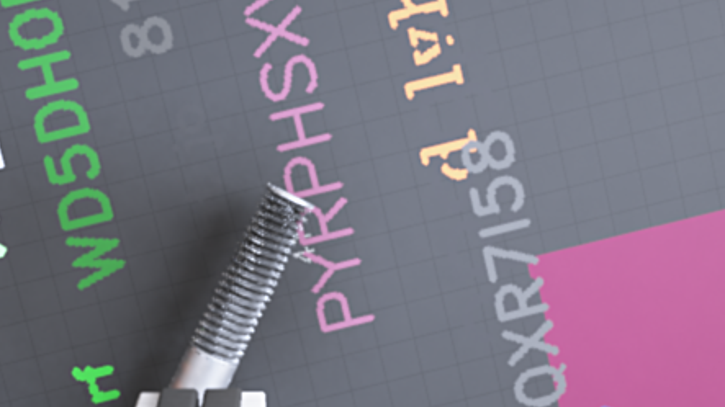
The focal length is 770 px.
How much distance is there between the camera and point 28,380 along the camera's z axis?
0.177 meters

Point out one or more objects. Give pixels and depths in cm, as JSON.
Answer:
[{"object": "bolt", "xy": [225, 316], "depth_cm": 16.3}]

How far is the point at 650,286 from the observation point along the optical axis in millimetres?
192

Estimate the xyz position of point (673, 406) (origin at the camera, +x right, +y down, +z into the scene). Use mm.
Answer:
(76, 50, 194)

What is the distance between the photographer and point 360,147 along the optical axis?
0.183 meters

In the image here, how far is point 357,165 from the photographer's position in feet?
0.602

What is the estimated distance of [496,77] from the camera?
0.186 meters

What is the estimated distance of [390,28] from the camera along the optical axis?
183 millimetres

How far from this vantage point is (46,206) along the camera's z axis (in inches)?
6.94

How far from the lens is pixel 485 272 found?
18.8cm

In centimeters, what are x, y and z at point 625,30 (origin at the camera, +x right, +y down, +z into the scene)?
(6.2, -4.1, 18.9)

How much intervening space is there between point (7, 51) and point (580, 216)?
14.0 centimetres
